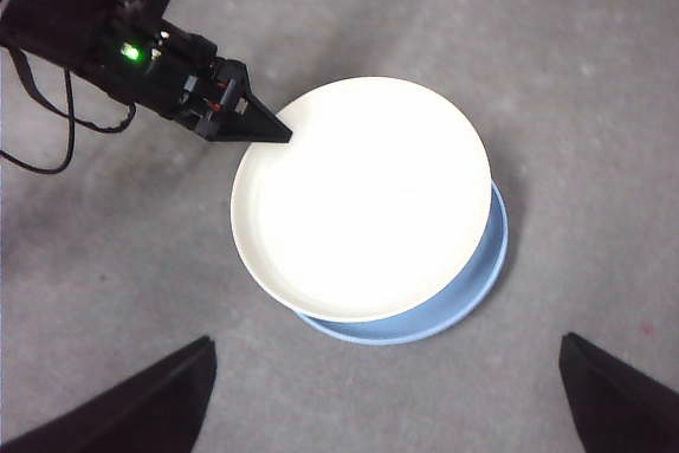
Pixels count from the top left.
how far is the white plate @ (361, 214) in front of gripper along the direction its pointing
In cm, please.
30.4

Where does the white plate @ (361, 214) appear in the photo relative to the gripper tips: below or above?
above

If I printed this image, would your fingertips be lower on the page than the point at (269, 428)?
no

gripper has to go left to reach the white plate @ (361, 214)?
yes

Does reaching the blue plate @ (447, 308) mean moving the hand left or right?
right

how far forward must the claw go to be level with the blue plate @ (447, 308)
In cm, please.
25.4

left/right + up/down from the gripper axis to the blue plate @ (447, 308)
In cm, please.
right by 4.6, then down by 13.6

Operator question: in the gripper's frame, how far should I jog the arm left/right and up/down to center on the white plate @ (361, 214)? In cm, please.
left by 2.2, then down by 7.8

